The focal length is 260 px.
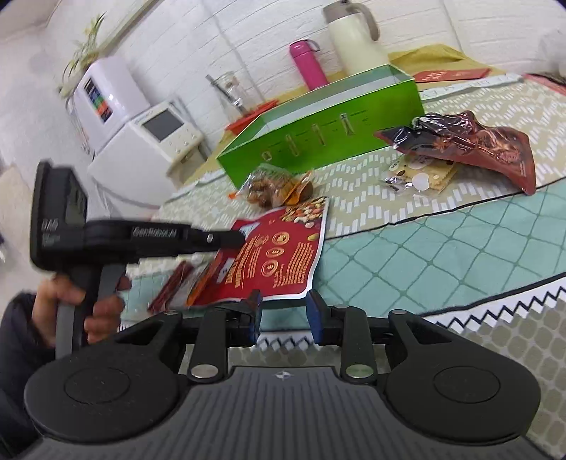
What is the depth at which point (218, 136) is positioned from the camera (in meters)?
0.929

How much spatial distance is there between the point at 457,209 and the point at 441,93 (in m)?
0.306

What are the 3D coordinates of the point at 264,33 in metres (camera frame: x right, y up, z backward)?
(-0.063, 0.609, -0.648)

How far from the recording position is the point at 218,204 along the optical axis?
408 mm

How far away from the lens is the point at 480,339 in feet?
0.309

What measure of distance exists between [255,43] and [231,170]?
592 millimetres

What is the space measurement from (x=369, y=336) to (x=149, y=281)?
1.096 ft

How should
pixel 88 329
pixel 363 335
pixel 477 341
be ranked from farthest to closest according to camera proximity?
pixel 88 329
pixel 477 341
pixel 363 335

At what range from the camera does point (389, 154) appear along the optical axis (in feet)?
0.887

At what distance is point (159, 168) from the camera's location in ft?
2.588

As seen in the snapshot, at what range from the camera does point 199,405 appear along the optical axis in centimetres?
4.4

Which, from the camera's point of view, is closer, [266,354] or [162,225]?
[266,354]

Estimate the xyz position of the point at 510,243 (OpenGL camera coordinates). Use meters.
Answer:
(0.138, -0.008, -0.117)

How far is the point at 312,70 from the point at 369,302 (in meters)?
0.694

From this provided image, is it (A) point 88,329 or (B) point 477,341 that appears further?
(A) point 88,329

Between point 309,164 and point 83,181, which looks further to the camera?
point 83,181

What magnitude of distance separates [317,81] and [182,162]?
1.717 feet

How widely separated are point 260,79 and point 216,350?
0.870 m

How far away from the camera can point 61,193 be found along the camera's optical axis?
5.93 inches

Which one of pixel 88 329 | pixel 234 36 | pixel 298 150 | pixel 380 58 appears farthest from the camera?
pixel 234 36

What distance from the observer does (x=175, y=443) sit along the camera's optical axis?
0.107 ft

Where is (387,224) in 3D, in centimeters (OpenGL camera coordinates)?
(7.8, 0.4, -19.0)

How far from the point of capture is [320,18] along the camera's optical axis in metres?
0.583
